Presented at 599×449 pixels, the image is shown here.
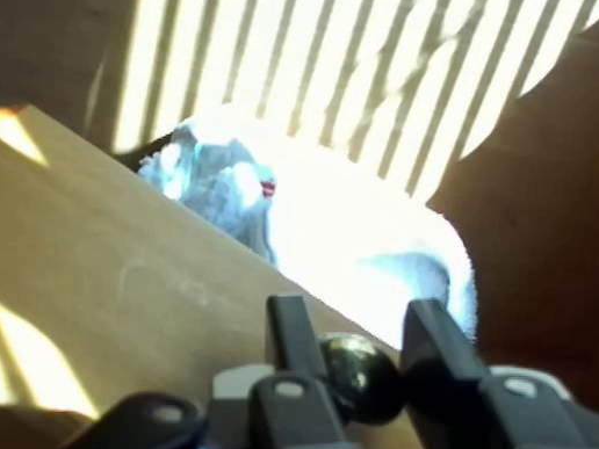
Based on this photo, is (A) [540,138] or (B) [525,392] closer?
(B) [525,392]

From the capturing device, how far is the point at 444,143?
349mm

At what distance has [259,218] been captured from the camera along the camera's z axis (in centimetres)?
27.2

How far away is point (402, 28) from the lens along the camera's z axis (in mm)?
323

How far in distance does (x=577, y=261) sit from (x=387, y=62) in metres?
0.132

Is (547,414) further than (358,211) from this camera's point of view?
No

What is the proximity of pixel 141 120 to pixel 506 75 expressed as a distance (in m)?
0.141

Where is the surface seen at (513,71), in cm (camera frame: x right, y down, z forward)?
(8.1, -5.8, 33.8)

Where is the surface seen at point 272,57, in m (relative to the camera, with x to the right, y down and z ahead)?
(-0.011, -0.062, 0.320)

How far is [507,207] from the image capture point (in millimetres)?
368

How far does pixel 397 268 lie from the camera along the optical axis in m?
0.338

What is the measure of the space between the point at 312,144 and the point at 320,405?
0.731ft

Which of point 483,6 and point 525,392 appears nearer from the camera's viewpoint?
point 525,392

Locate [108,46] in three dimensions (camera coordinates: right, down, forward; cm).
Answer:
(-7.0, -6.5, 30.8)

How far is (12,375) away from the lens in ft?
0.486

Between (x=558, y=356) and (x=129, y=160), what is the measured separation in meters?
0.223

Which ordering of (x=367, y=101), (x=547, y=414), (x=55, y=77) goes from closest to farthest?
(x=547, y=414) < (x=55, y=77) < (x=367, y=101)

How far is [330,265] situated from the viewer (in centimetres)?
32.6

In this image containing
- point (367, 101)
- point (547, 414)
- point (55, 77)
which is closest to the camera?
point (547, 414)

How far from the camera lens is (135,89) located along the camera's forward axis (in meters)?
0.317

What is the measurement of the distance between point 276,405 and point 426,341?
0.134 feet

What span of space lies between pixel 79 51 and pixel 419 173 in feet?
0.471

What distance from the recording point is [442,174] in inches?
14.03
